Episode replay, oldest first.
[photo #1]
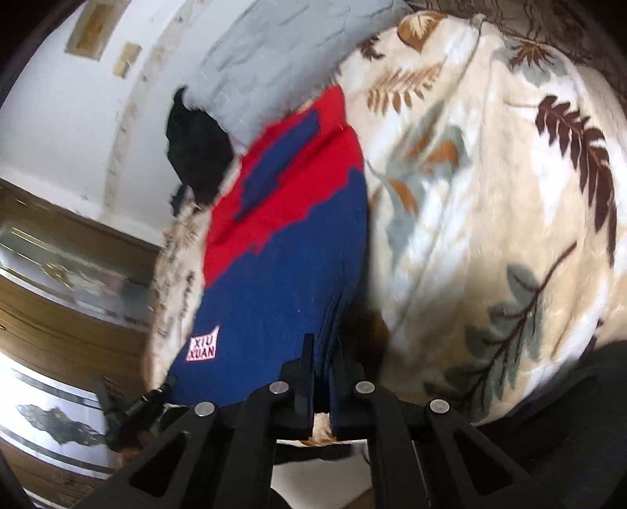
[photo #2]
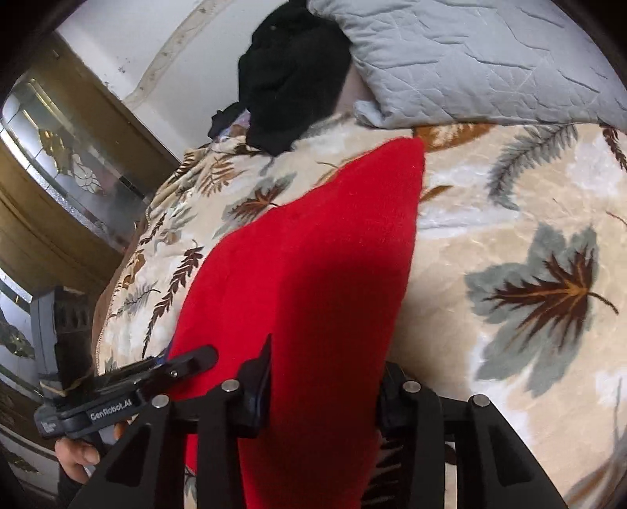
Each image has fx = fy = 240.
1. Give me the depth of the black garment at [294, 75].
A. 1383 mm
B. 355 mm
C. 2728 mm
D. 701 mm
B
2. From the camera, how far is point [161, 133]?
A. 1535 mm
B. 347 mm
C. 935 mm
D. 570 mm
C
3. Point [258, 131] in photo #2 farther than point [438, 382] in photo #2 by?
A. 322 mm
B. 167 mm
A
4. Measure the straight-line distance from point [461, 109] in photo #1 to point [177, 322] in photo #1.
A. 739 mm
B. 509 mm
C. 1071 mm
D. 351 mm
A
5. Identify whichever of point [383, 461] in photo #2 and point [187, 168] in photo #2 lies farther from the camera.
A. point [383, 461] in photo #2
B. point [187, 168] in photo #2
B
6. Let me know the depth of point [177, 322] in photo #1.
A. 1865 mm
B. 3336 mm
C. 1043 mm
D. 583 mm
D
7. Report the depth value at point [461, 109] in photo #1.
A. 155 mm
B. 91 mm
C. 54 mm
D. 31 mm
A
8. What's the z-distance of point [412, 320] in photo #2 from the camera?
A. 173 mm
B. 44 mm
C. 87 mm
A
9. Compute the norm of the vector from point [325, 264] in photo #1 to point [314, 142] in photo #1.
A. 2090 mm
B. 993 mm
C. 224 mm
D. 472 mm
C
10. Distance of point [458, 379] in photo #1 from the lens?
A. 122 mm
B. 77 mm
A
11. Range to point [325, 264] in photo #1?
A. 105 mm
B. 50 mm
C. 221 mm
C
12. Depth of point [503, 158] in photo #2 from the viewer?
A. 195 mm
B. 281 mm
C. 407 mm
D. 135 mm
A
